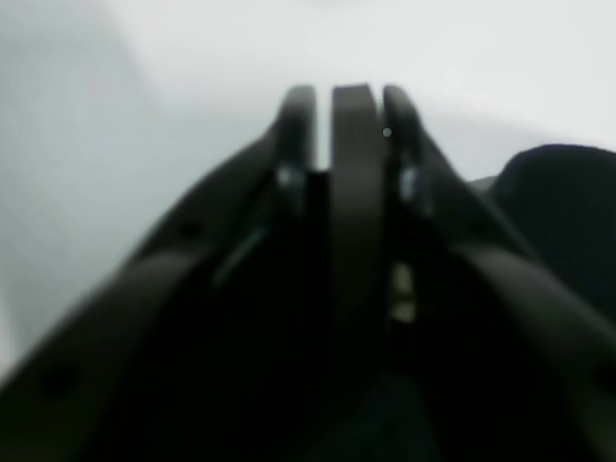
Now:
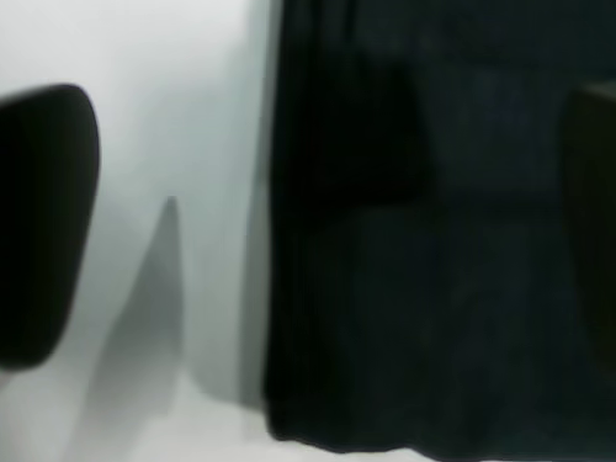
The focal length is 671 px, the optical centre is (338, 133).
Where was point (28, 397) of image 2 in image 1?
out of view
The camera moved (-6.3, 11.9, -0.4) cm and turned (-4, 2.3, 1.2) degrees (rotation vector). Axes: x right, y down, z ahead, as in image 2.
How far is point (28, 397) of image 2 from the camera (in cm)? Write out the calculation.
Match in image 1: out of view, so can't triangulate
Estimated depth: about 15.0 cm
